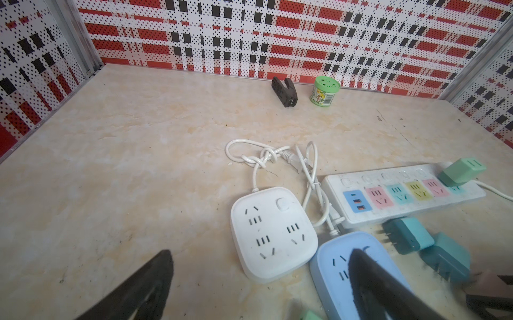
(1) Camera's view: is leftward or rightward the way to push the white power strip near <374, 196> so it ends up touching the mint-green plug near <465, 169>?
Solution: rightward
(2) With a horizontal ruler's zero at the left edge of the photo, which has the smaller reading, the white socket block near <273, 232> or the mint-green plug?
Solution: the white socket block
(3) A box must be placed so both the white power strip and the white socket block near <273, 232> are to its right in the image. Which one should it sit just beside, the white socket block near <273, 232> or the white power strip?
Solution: the white socket block
